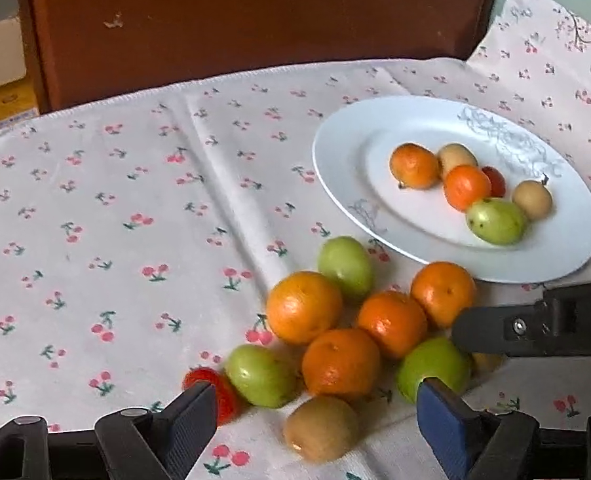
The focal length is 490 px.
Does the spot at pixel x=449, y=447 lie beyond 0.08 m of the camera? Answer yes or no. Yes
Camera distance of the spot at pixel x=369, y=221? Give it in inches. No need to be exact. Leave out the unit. 11
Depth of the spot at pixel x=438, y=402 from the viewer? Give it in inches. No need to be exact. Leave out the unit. 5
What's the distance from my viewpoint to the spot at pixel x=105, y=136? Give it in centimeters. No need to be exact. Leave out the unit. 34
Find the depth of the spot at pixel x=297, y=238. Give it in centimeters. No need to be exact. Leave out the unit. 28
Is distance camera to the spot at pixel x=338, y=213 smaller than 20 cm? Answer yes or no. No
